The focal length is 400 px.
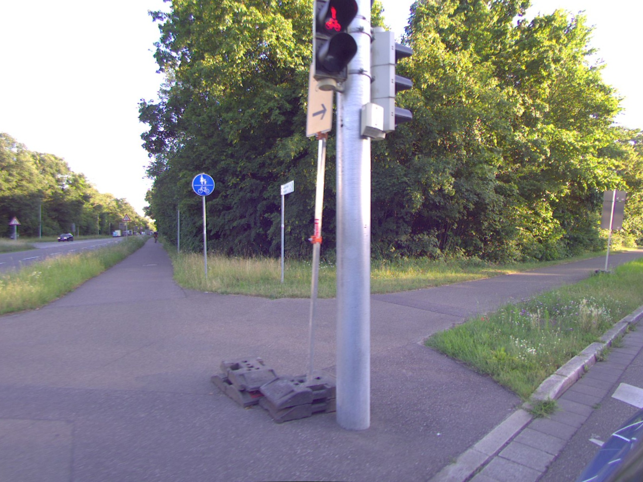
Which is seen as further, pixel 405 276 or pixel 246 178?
pixel 246 178

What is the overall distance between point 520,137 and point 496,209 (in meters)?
3.59

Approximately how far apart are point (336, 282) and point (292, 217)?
5.83 metres

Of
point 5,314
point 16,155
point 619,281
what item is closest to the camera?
point 5,314

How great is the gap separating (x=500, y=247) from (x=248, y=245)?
11772 mm

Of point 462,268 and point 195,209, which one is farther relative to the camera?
point 195,209

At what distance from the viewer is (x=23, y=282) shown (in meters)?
8.08

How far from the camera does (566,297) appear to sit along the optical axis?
791cm

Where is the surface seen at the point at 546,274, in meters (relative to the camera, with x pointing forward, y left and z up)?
(14.62, -8.00, -1.13)

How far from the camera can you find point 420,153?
14.7 metres

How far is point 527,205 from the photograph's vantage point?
2056cm

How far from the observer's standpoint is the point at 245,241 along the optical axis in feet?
58.3

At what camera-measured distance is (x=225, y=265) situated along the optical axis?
12.9m

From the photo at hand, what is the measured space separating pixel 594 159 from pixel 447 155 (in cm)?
919

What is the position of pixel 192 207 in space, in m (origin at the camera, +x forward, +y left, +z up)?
(20.23, 6.65, 1.68)

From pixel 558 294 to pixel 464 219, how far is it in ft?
31.1

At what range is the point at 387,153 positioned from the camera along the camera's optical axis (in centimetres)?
1513

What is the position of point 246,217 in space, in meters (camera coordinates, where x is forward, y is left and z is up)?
(17.84, 3.42, 1.01)

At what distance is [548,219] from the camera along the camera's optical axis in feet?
71.0

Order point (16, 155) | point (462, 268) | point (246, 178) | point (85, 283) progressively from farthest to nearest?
point (16, 155)
point (246, 178)
point (462, 268)
point (85, 283)

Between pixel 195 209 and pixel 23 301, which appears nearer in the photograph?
pixel 23 301

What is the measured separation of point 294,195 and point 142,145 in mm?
14258

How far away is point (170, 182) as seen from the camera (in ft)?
69.0
